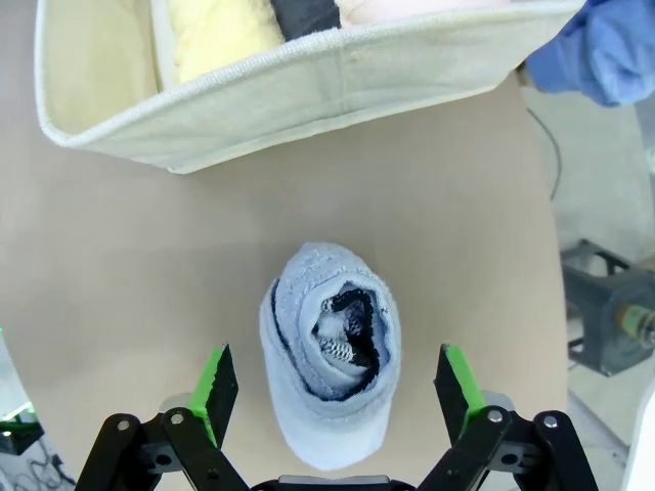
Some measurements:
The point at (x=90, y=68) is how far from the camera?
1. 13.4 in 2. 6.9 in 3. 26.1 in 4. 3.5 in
2. 6.9 in
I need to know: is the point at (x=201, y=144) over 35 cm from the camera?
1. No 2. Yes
1. No
